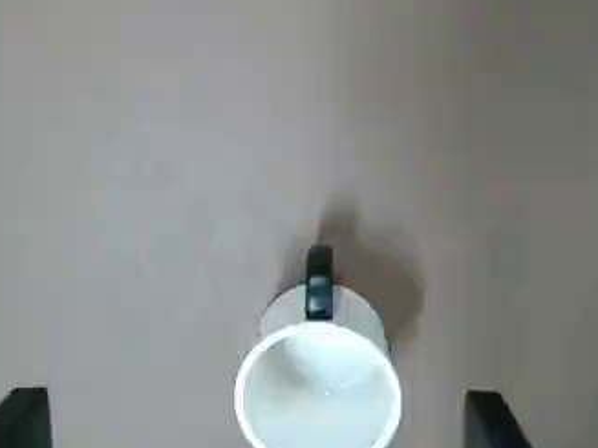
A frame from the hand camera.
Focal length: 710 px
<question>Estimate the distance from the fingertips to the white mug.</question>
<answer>34.9 cm</answer>
